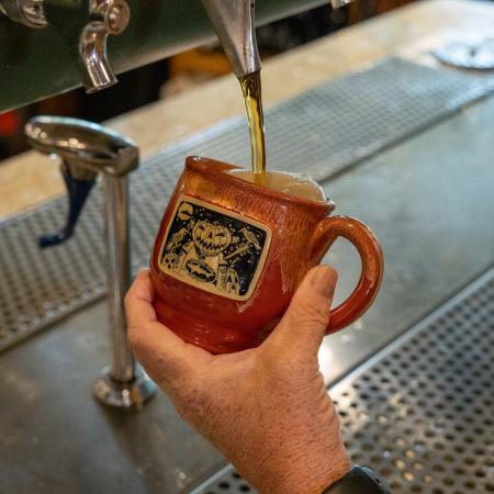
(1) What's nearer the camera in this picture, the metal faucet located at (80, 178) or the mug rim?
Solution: The mug rim.
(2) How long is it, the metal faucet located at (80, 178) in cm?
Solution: 21 centimetres.
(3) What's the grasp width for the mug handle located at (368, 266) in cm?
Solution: 4 centimetres.
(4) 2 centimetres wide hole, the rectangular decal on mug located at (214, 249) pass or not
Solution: No.
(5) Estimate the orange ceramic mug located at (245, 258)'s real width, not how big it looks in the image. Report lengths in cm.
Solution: 13 centimetres.
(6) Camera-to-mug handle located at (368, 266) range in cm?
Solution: 72 centimetres.
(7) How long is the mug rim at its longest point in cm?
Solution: 9 centimetres.
